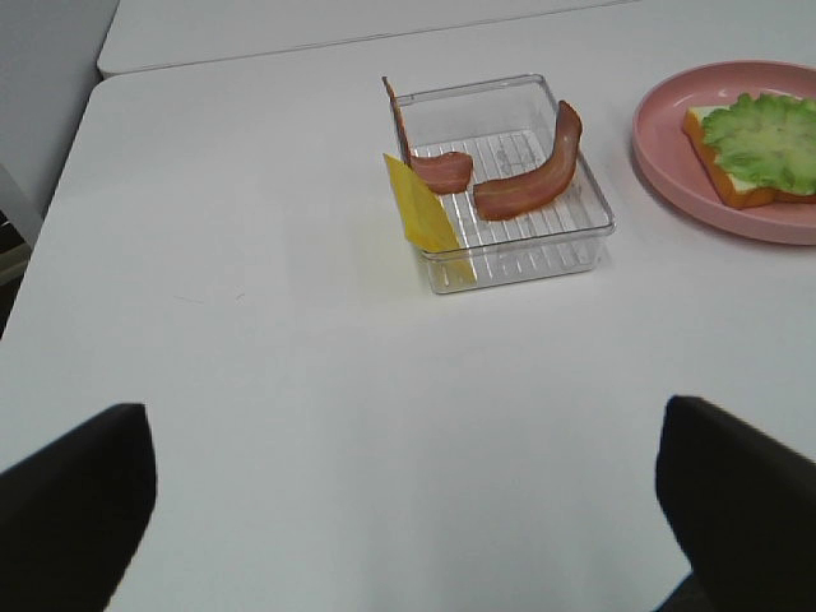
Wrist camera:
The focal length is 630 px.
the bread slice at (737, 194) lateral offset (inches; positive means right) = +9.7
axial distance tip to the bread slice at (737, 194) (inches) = 13.7
